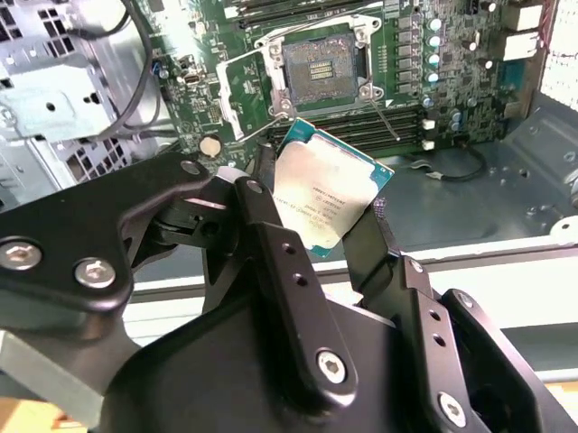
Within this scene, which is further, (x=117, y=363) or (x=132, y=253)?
(x=132, y=253)

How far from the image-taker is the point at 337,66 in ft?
0.982

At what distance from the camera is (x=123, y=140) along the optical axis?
36.0cm

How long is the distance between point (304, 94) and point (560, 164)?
196 mm

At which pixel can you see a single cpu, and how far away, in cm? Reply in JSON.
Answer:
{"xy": [336, 176], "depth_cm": 14.1}

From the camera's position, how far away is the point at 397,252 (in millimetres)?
129

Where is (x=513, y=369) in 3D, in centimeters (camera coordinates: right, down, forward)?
(5.7, 3.9, 8.9)

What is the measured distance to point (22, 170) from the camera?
0.275 meters

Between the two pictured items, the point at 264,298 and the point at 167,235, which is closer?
the point at 264,298

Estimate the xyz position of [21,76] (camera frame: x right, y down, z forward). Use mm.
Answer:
(-176, -91, 233)

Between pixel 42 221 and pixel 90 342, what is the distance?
0.024m

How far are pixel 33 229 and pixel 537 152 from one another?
0.294 m

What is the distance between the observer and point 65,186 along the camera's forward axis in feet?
0.928

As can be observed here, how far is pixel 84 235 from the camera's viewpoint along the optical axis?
67 millimetres

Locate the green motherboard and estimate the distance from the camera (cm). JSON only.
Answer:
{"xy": [452, 54], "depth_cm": 29.3}

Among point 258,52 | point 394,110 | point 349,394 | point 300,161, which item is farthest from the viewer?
point 394,110

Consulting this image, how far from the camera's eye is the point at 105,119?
24.9 cm

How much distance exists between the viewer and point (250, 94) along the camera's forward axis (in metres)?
0.317

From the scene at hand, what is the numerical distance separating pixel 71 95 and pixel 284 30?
0.541ft
